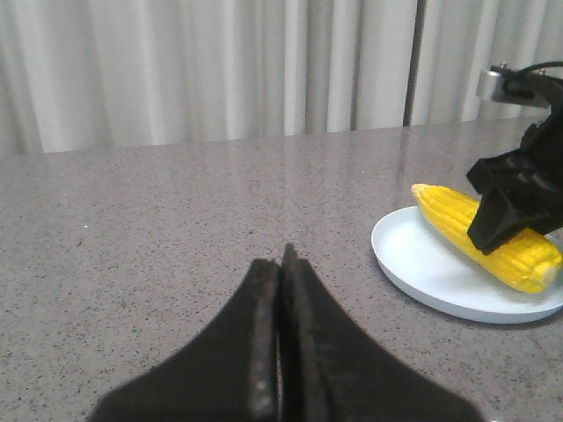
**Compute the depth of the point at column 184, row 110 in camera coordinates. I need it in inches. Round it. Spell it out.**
Thirty inches.

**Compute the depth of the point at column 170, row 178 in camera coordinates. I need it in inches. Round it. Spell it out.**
Twenty-four inches.

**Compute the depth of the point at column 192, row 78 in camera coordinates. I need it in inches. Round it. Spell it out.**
Twenty-nine inches.

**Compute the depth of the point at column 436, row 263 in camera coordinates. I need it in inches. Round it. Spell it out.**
Seventeen inches.

